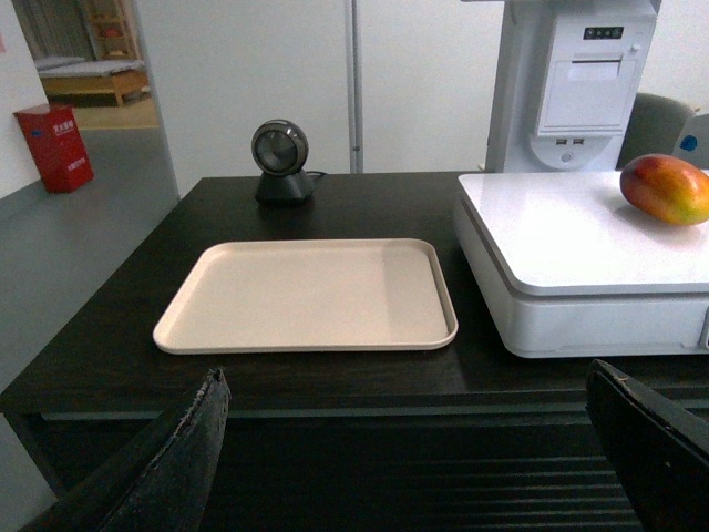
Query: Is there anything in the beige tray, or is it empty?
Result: The beige tray is empty.
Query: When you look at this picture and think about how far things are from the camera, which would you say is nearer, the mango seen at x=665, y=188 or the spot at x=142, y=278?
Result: The mango seen at x=665, y=188.
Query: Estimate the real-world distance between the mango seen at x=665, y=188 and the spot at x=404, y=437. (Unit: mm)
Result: 342 millimeters.
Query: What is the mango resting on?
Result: The white scale
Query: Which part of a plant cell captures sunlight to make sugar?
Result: The chloroplast
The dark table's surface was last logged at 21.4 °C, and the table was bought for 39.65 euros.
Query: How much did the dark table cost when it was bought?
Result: The dark table was bought for 39.65 euros.
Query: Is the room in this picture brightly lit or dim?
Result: The room is brightly lit, with bright white walls in the background.
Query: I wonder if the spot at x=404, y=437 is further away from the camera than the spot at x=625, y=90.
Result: No.
